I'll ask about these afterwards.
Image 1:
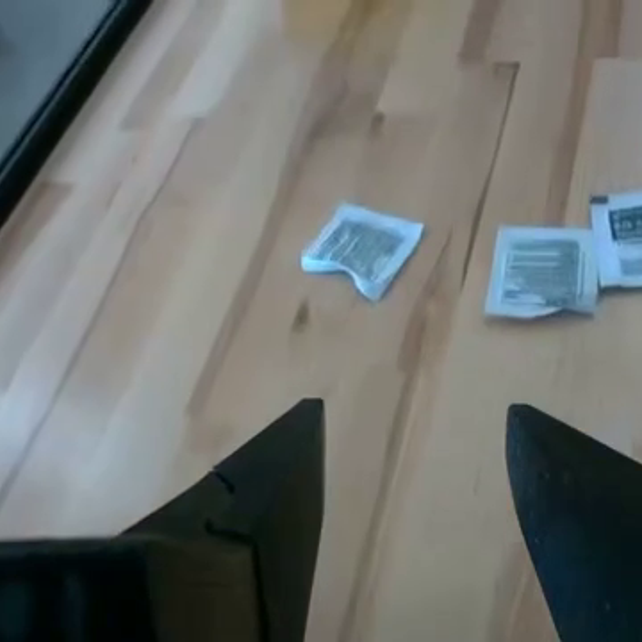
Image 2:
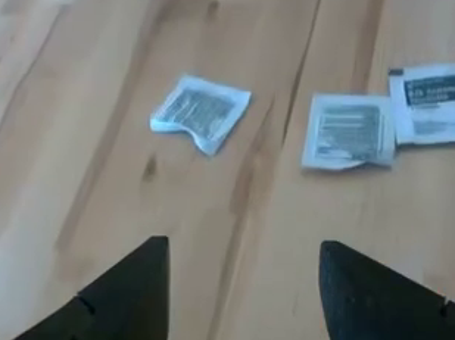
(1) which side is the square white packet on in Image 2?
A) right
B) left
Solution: A
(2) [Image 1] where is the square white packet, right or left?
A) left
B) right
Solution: B
